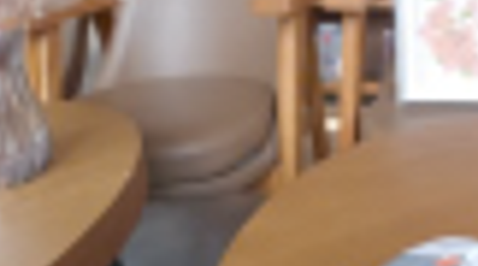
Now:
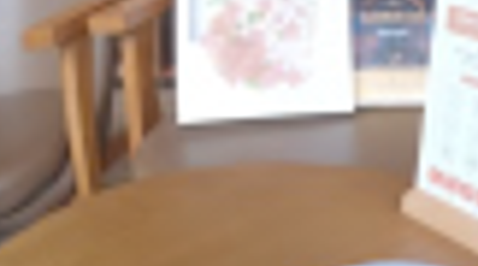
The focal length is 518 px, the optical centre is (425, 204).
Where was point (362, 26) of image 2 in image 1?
out of view
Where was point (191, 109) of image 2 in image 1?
[414, 89]
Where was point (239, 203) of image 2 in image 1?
out of view
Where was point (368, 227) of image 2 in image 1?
out of view
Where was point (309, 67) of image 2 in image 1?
out of view
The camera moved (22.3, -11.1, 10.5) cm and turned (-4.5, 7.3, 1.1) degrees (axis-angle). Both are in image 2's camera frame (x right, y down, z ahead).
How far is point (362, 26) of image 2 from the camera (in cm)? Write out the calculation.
In image 1: out of view, so can't triangulate
Depth ≈ 84.4 cm
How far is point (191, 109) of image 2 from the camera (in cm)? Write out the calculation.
In image 1: (414, 89)
Lens distortion: too large to triangulate
Depth ≈ 72.1 cm
